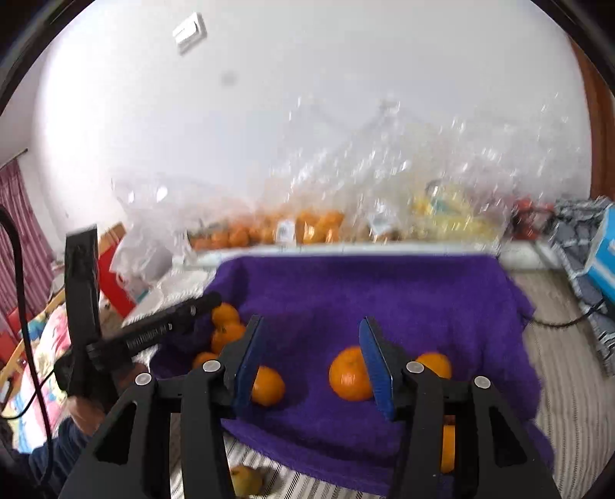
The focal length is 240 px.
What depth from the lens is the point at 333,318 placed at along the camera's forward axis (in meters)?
0.236

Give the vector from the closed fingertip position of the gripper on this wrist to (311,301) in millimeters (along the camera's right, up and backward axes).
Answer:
(-2, -9, -136)

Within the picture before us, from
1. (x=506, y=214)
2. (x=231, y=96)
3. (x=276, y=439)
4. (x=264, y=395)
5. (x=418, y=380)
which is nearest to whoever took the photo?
(x=418, y=380)

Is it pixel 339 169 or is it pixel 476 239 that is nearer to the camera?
pixel 476 239

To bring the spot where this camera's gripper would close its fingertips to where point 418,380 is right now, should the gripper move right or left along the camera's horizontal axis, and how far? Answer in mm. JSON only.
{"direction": "right", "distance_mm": 34}

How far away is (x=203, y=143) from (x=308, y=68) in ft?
0.925

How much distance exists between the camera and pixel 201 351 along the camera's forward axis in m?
0.235

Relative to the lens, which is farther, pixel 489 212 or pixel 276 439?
pixel 489 212

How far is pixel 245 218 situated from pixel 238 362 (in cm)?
43.2

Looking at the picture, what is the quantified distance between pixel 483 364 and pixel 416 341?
6.5cm

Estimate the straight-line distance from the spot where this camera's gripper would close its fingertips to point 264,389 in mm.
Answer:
79

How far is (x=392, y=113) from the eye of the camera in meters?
0.301

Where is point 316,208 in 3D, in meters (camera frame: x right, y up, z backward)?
(0.007, 0.085, -0.375)

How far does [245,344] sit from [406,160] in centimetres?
30.4

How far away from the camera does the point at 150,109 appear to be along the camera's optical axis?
416 millimetres

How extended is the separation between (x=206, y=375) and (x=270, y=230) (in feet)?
1.197

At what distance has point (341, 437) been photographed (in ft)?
0.440

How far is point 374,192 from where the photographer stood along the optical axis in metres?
0.313

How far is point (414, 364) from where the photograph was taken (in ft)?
0.249

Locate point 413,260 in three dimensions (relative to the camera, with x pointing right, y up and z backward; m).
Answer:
(0.105, 0.001, -0.231)

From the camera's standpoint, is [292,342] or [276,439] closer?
[276,439]

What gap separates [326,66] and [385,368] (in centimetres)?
41.7

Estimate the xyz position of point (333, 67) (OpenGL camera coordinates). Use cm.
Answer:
(3.4, 31.5, -28.9)

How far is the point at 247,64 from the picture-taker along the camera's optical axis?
12.42 inches

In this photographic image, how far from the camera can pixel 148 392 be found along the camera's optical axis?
2.19 inches

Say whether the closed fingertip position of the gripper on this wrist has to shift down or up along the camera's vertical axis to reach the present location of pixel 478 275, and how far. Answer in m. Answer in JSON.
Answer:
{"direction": "up", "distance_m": 0.022}

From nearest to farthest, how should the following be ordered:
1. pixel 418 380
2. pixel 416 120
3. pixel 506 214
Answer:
pixel 418 380
pixel 506 214
pixel 416 120
